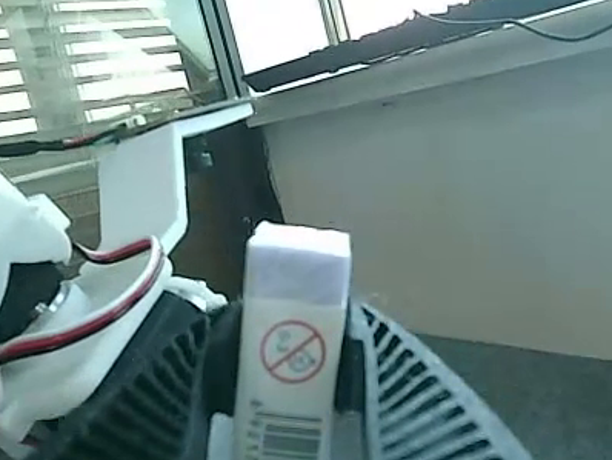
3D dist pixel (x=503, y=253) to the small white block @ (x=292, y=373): 49.5 centimeters
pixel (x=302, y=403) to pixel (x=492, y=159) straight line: 47.2 centimeters
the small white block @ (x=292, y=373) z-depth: 11.1 centimeters
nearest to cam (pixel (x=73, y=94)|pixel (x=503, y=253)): pixel (x=503, y=253)
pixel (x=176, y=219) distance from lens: 18.3 centimeters
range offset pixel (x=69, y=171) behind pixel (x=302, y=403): 59.5 centimeters
